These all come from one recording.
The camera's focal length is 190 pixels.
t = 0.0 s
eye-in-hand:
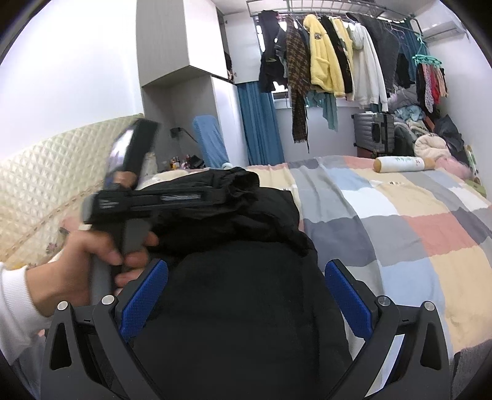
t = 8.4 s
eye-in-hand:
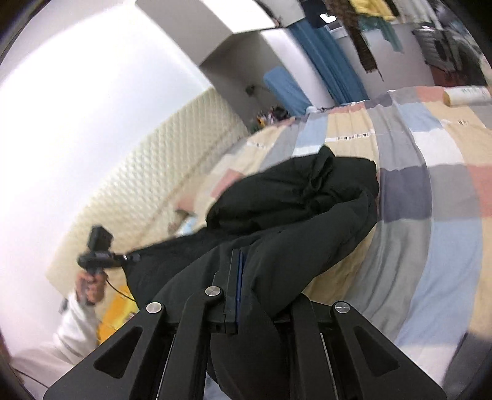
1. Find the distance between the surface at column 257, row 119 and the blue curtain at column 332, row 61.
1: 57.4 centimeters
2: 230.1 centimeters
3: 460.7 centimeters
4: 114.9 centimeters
4
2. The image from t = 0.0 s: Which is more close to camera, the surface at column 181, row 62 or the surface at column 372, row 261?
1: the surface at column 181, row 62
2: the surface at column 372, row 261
2
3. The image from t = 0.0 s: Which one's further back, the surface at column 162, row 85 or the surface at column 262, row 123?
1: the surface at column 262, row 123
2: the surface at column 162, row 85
1
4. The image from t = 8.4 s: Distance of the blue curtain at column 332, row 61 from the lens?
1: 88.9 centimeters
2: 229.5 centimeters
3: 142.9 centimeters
3
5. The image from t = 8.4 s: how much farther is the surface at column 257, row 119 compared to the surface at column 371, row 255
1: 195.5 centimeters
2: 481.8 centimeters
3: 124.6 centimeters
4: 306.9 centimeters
3
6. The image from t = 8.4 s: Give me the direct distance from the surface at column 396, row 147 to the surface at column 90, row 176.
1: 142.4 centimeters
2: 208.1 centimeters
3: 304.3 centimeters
1
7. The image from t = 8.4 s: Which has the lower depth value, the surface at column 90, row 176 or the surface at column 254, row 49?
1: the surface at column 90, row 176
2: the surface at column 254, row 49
1
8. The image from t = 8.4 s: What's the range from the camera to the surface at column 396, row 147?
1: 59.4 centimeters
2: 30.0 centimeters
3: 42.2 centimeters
3
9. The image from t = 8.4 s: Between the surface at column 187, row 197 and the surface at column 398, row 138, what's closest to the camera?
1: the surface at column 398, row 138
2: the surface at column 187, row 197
1
